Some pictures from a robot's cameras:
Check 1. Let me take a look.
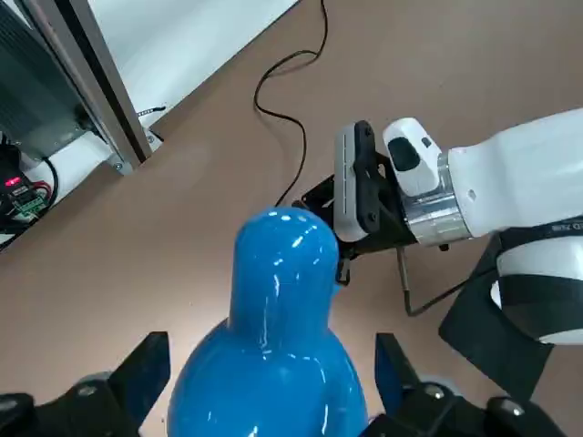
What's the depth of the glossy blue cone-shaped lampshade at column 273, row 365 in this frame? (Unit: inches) 6.6
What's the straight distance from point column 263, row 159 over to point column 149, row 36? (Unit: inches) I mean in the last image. 11.3
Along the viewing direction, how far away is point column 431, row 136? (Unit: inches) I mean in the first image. 24.0
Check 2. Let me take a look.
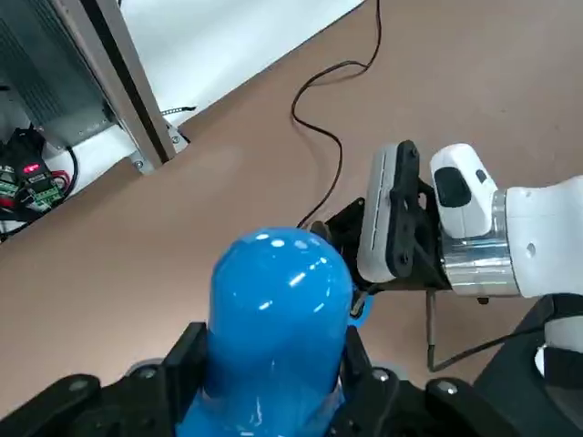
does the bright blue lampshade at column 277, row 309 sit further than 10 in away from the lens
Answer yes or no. No.
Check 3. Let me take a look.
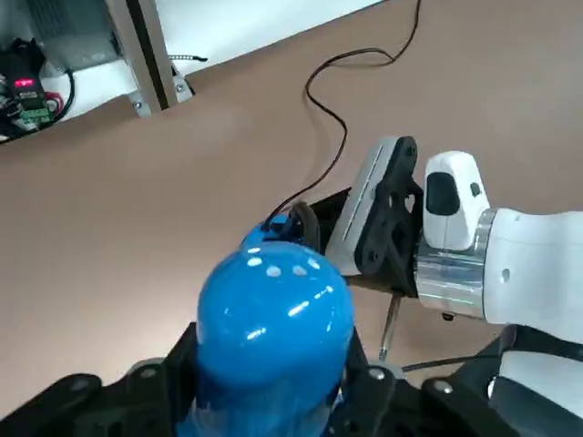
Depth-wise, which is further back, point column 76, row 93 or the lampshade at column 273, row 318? point column 76, row 93
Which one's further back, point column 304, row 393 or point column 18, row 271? point column 18, row 271
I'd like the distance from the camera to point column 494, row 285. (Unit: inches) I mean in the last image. 9.5
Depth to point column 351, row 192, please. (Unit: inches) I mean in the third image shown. 10.6
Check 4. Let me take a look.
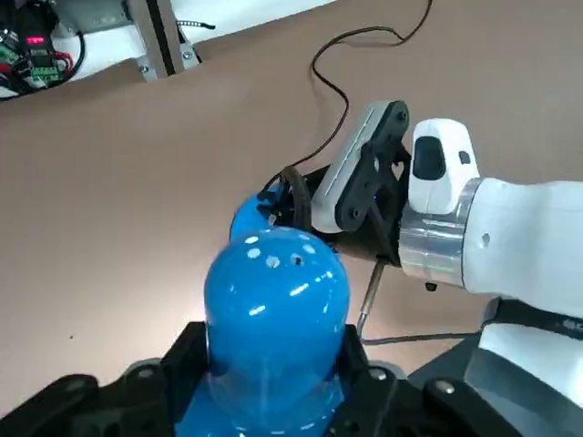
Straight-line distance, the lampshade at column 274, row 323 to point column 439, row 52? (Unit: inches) 23.0
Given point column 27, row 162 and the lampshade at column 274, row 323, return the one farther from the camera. point column 27, row 162
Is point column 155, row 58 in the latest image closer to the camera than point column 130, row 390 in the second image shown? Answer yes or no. No.
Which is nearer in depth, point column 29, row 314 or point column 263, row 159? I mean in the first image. point column 29, row 314
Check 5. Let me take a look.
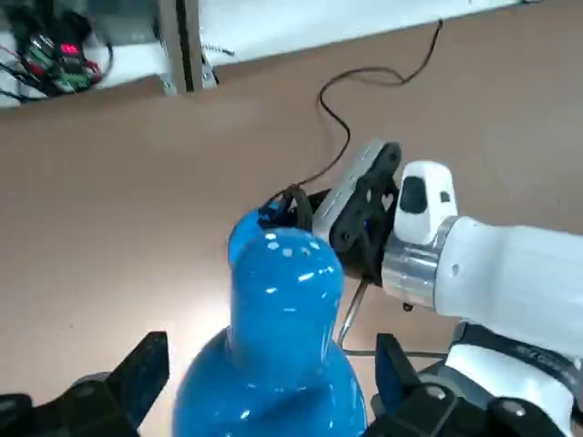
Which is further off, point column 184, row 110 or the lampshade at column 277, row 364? point column 184, row 110
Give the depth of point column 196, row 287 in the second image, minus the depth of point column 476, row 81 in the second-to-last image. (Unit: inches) -4.4
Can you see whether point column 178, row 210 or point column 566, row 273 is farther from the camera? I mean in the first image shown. point column 178, row 210
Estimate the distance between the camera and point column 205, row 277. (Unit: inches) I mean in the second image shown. 17.6
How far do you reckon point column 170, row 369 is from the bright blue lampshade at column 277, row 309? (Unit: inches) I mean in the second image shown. 1.5
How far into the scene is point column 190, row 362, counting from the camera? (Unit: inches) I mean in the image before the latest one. 4.9
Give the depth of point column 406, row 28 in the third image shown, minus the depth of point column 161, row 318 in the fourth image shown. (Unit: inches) 6.2
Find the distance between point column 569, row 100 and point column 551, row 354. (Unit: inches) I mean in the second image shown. 20.3
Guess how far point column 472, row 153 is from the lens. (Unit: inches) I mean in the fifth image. 23.4
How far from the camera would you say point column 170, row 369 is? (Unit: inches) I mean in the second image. 4.4
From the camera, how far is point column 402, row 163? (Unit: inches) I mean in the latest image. 22.2
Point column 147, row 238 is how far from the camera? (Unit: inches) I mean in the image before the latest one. 16.9
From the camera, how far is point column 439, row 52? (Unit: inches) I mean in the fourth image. 21.8
